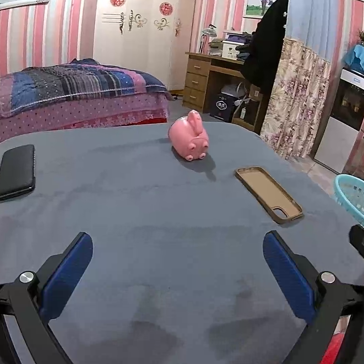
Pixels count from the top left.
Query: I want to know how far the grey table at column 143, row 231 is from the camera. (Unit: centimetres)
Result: That's 26.8 cm.
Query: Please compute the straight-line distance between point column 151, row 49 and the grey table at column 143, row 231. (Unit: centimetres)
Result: Best guess: 293.9 cm.
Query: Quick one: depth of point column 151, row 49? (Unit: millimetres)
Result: Depth: 2474 mm.
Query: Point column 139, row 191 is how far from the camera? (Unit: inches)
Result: Approximately 13.1 in.
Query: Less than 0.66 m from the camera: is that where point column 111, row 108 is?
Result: no
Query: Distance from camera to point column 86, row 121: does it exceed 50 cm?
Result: yes
